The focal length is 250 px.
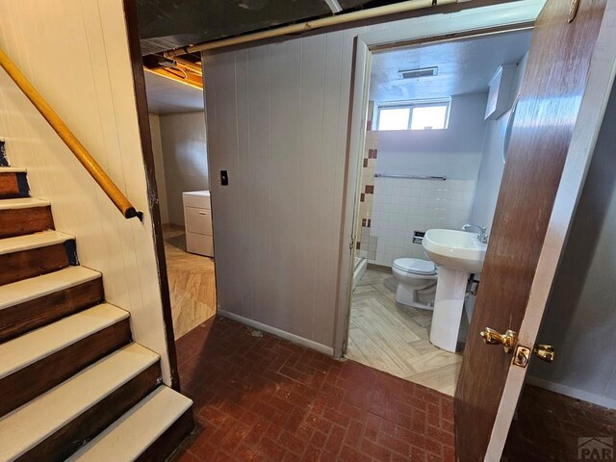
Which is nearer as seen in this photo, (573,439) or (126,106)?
(126,106)

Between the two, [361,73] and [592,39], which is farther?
[361,73]

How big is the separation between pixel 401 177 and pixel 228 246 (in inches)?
85.6

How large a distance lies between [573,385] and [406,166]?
91.3 inches

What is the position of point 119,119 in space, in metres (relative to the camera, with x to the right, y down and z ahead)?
(-0.77, -0.45, 1.03)

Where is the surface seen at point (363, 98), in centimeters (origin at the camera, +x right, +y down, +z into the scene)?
(31, -74, 142)

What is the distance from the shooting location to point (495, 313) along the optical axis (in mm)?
945

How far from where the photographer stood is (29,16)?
1.18 m

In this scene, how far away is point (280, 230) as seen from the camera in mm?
1851

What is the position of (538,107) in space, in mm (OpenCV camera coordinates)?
(720, -387, 794)

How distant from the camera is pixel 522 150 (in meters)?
0.93

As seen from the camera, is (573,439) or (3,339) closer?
(3,339)

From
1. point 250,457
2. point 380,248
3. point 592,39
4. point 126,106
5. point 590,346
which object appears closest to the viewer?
point 592,39

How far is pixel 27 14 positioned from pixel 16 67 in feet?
0.80

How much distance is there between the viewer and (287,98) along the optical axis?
1603mm

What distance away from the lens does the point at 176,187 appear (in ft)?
16.5

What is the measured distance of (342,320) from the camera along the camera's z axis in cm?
178

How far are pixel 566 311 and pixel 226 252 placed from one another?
2.32 metres

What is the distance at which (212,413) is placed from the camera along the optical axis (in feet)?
4.69

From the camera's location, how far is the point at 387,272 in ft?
11.0

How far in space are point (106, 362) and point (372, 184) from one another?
279cm

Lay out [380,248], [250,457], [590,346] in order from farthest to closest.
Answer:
[380,248] > [590,346] > [250,457]

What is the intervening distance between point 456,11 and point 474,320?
1.53m
